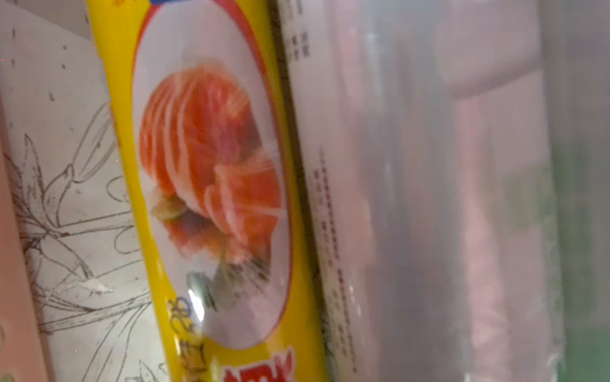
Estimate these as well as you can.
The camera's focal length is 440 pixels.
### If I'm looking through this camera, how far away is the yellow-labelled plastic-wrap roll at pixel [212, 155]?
0.089 metres

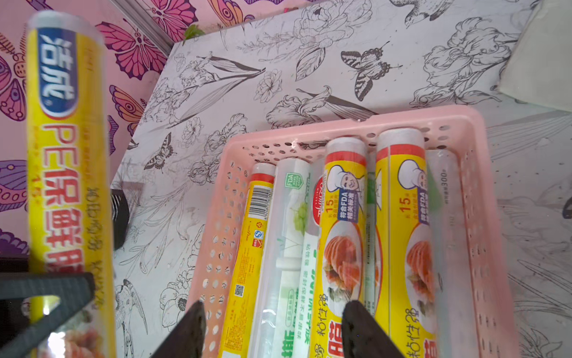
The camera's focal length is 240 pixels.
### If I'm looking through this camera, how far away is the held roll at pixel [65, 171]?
0.125 metres

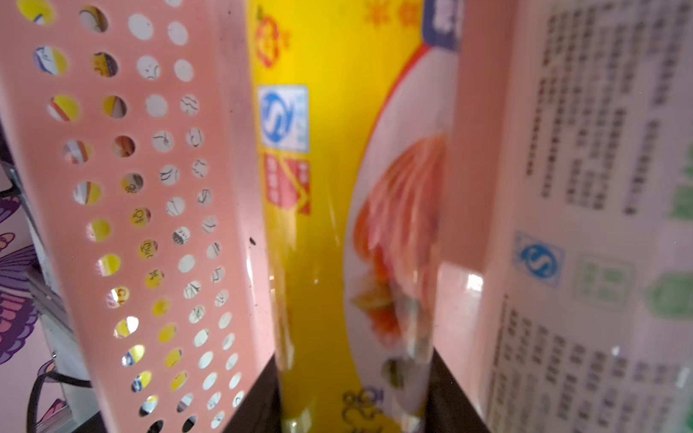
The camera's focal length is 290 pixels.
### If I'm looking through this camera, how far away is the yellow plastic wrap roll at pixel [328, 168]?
0.051 metres

